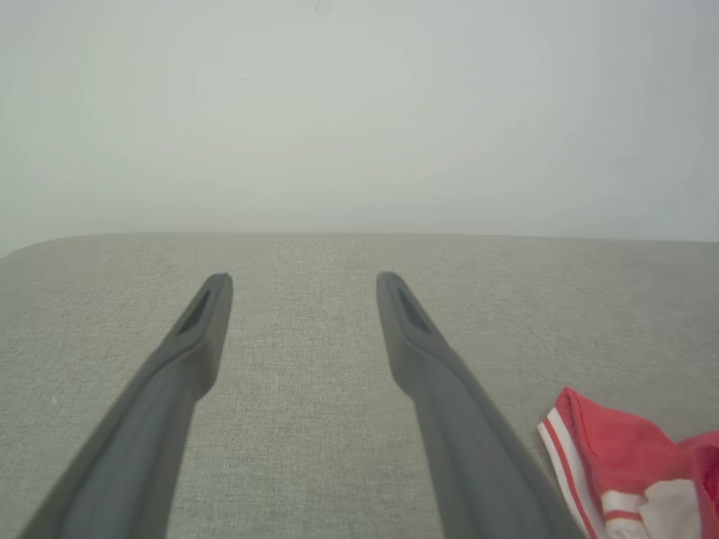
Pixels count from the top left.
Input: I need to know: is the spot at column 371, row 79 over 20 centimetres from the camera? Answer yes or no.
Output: yes
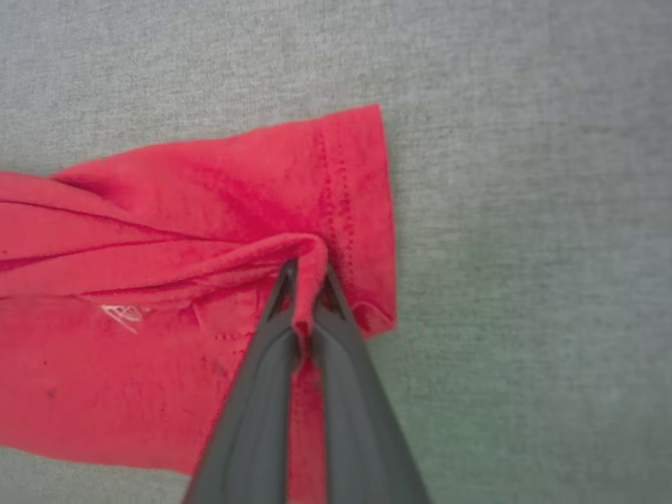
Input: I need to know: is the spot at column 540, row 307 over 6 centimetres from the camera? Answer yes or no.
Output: yes
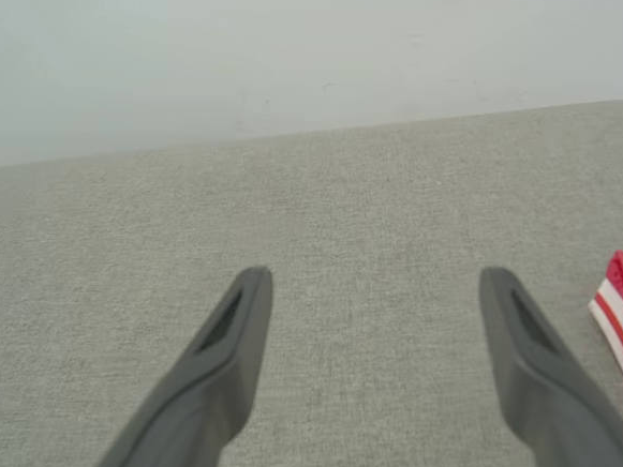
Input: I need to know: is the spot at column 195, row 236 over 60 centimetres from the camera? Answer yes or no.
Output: no
